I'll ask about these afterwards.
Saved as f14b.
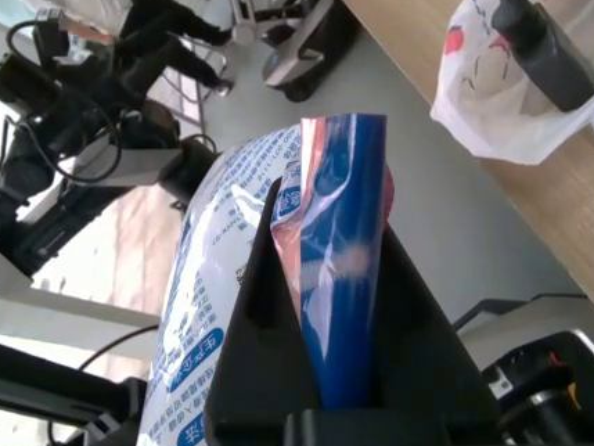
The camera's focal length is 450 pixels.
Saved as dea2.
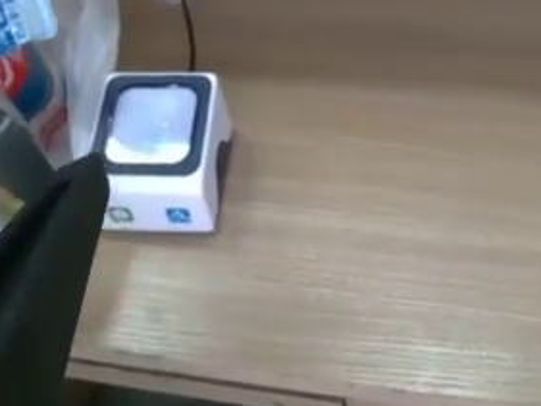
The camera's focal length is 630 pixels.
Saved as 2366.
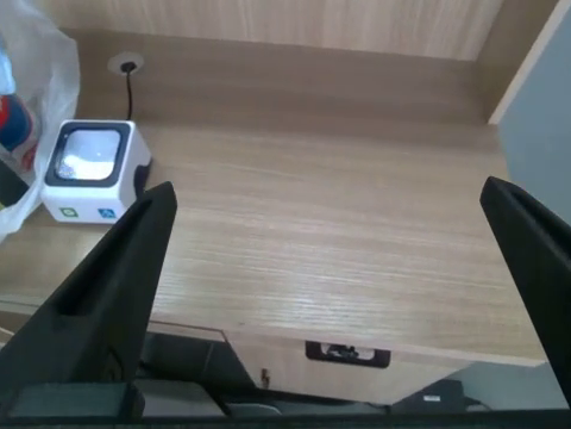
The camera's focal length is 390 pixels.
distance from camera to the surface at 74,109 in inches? around 18.2 inches
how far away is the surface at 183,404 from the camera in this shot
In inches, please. around 33.8 inches
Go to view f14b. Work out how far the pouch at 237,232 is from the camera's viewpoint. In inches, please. around 5.3 inches
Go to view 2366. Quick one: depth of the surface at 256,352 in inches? around 20.6 inches
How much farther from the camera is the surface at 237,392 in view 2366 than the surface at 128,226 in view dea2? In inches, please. 18.1 inches
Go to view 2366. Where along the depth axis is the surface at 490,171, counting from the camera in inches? around 17.8 inches
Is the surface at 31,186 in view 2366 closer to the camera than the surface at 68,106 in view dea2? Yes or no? yes
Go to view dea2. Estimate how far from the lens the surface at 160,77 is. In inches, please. around 17.3 inches
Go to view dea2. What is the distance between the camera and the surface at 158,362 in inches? around 15.1 inches
